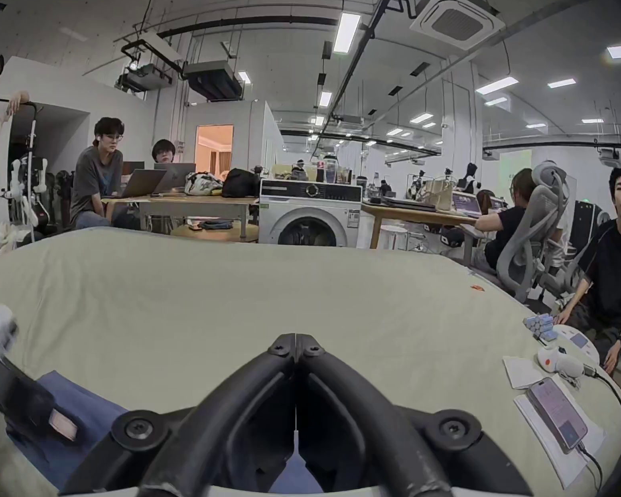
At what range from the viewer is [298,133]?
735.4 centimetres

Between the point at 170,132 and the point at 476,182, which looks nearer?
the point at 476,182

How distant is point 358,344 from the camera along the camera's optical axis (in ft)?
1.23

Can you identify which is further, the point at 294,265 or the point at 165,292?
the point at 294,265

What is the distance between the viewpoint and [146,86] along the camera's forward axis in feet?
11.97

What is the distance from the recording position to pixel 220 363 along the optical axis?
0.972 feet

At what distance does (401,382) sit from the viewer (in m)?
0.29

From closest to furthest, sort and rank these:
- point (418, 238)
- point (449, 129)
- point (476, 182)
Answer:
point (476, 182) < point (418, 238) < point (449, 129)

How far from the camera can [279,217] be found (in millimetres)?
1260

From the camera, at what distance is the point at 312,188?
122.3 cm

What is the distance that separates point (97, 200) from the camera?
109.1 centimetres

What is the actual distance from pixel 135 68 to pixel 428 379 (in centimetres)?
635.3

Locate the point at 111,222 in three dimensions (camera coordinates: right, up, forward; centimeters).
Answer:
(-142.5, 16.8, 120.6)

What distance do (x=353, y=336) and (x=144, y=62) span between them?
6251 mm

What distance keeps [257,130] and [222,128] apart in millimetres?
1033

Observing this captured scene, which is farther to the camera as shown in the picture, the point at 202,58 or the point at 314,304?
the point at 202,58

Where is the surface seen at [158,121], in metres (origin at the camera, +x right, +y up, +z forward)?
(-3.898, 3.279, 4.350)

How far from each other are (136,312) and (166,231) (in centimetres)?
145.9

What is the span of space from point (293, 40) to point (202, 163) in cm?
449.7

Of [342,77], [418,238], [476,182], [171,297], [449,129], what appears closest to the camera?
[171,297]

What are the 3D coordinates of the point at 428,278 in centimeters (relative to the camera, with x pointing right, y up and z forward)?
(40.3, -10.4, 71.0)

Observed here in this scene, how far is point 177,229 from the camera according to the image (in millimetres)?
1652

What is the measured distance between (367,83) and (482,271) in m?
8.56
